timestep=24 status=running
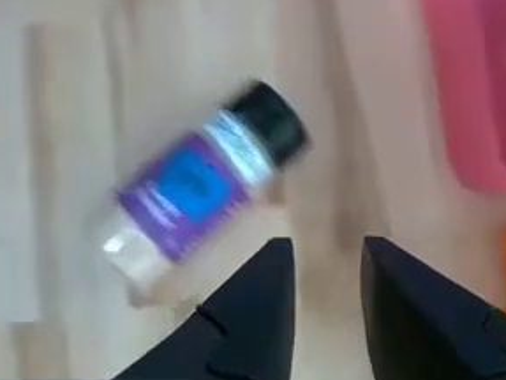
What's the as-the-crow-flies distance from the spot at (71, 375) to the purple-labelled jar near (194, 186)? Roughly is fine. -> 12 centimeters.
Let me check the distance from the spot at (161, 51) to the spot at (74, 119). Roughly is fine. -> 6 centimeters.
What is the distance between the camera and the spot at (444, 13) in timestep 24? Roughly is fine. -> 31 centimeters.
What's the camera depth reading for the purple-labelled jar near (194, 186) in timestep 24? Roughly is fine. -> 27 centimeters.
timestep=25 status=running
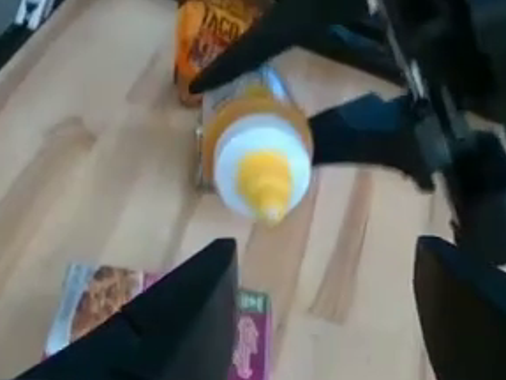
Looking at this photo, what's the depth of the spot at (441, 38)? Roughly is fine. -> 19 centimeters.
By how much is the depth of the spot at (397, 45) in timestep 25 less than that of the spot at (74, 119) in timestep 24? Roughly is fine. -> 10 centimeters.
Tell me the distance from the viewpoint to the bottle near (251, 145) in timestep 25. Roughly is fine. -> 16 centimeters.
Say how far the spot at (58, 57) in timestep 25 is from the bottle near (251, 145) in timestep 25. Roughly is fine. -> 38 centimeters.
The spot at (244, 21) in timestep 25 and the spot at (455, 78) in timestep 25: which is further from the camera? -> The spot at (244, 21) in timestep 25.
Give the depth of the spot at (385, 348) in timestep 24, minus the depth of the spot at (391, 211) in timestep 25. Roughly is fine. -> -39 centimeters.
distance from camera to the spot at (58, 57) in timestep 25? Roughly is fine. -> 49 centimeters.
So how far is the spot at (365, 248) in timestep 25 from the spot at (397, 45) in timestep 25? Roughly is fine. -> 26 centimeters.
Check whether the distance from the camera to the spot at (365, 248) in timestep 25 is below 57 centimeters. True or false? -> True.
